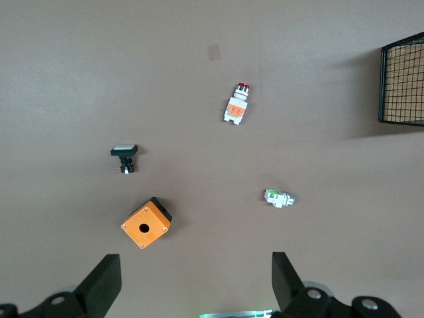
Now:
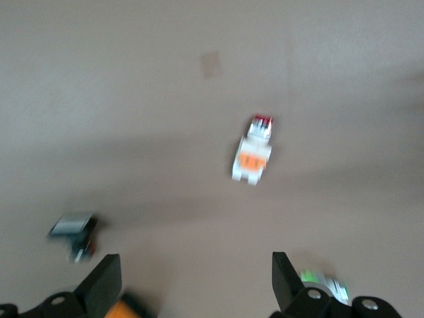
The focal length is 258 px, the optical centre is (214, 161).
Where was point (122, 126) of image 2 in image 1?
[158, 87]
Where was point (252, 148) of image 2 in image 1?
[236, 102]
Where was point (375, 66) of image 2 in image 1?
[311, 57]
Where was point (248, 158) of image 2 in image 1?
[233, 108]
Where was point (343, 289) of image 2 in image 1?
[292, 199]
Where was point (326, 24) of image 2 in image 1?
[282, 31]
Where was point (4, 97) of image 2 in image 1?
[88, 67]
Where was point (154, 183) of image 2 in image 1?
[175, 124]
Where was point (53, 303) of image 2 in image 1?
on the gripper
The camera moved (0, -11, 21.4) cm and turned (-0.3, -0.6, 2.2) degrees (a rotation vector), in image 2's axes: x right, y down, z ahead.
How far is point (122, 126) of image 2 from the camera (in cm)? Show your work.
Same point in image 1: (158, 87)
Lens distortion: small
Corrected for the turn = (158, 87) rotated by (0.3, 0.6, -2.2) degrees = (158, 88)
Disparity in y = 88 - 126 = -38 px
Pixels from centre = 88 - 161 = -73 px
Depth = (focal length * move down - pixels from centre * move ahead) / disparity = (258 * (-11) - (-73) * 21.4) / (-38) = (-2838 - (-1562.2)) / (-38) = -1275.8 / (-38) = 33.6 cm
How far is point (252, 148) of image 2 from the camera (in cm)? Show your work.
Same point in image 1: (236, 102)
Lens distortion: small
Corrected for the turn = (236, 102) rotated by (0.3, 0.6, -2.2) degrees = (236, 100)
Disparity in y = 100 - 148 = -48 px
Pixels from centre = 100 - 161 = -61 px
Depth = (focal length * move down - pixels from centre * move ahead) / disparity = (258 * (-11) - (-61) * 21.4) / (-48) = (-2838 - (-1305.4)) / (-48) = -1532.6 / (-48) = 31.9 cm
